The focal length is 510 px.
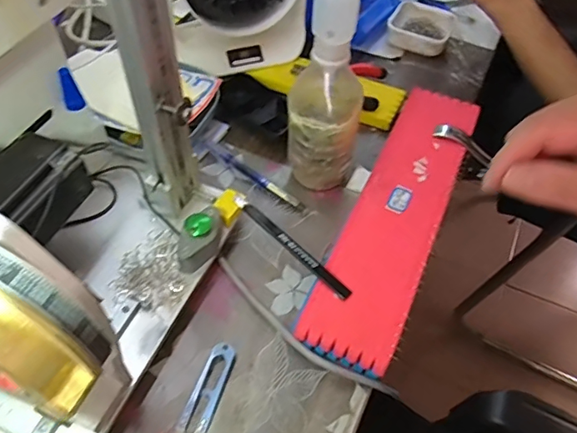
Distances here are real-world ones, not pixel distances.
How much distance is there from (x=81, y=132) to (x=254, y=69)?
235 millimetres

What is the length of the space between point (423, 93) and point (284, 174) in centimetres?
19.7

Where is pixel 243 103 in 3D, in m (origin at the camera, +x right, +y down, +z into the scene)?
(-0.052, -0.132, 0.596)

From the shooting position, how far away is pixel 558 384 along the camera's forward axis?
3.535 feet

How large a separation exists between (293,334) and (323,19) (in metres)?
0.253

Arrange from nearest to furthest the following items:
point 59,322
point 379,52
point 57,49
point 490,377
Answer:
1. point 59,322
2. point 57,49
3. point 379,52
4. point 490,377

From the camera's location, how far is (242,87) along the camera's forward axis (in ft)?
1.961

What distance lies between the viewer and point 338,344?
405mm

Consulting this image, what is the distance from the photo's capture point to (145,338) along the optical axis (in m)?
0.407

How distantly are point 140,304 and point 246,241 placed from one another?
0.119 meters

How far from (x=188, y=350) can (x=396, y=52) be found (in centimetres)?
47.4

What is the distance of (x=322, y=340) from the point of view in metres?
0.409

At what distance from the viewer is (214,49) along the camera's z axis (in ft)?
2.018

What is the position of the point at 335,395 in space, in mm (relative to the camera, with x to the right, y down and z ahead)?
(38, 144, 411)

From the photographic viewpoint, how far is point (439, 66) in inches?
26.11

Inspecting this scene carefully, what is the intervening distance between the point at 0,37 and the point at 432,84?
0.480 m

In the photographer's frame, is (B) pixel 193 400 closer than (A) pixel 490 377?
Yes

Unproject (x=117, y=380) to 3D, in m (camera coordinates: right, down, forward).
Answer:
(-0.120, 0.115, 0.358)

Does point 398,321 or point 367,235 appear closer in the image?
point 398,321

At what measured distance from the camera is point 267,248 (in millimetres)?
488

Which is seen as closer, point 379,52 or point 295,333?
point 295,333

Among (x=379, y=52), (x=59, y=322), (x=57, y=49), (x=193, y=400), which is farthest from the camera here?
(x=379, y=52)

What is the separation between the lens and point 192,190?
488mm
